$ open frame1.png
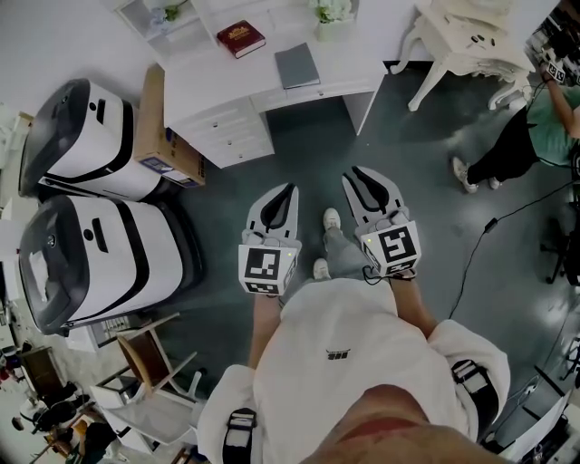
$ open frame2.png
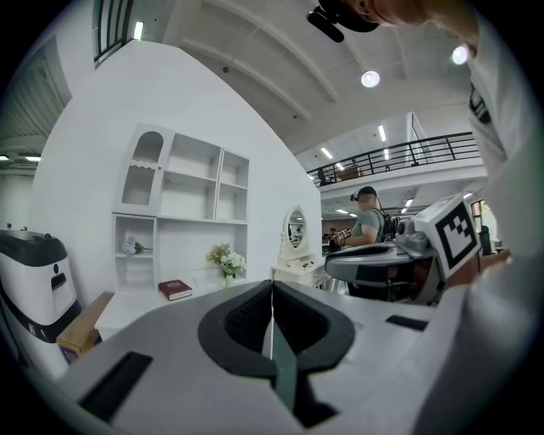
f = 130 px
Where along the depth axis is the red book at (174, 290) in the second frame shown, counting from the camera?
approx. 63 centimeters

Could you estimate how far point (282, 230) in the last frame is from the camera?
approx. 178 centimeters

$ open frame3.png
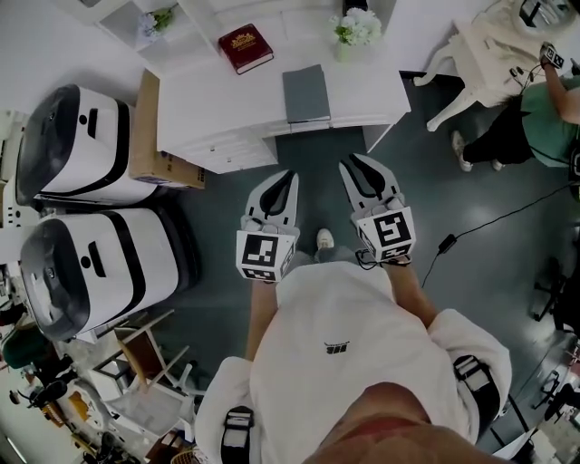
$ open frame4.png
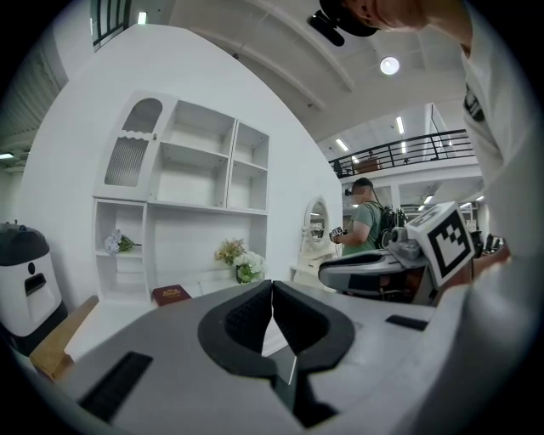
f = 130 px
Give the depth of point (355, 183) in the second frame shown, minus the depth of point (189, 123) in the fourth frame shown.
298 centimeters

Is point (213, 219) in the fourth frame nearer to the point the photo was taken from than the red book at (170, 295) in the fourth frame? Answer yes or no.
no

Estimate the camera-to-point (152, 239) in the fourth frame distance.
approx. 59 centimeters

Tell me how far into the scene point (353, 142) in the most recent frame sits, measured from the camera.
approx. 425 centimeters

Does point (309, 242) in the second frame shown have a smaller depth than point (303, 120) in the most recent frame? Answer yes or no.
yes

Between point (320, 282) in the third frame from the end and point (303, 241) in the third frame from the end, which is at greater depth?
point (303, 241) in the third frame from the end

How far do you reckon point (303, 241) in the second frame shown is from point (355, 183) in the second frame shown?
approx. 316 centimeters

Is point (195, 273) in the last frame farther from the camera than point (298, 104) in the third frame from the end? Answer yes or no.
no

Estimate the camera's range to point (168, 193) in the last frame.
approx. 71 centimeters

